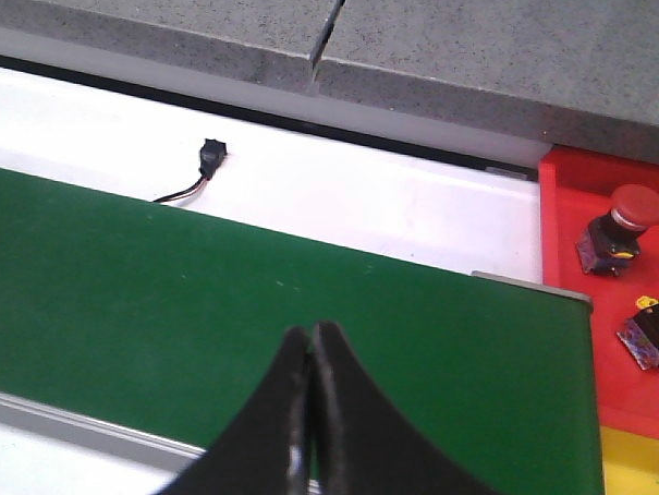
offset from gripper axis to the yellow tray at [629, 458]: 8.0 inches to the right, 7.6 inches down
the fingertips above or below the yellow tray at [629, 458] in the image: above
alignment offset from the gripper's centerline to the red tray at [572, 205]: 9.2 inches to the right, 3.5 inches down
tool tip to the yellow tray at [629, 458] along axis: 6.9 inches
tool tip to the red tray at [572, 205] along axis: 14.5 inches
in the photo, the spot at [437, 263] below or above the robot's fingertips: above
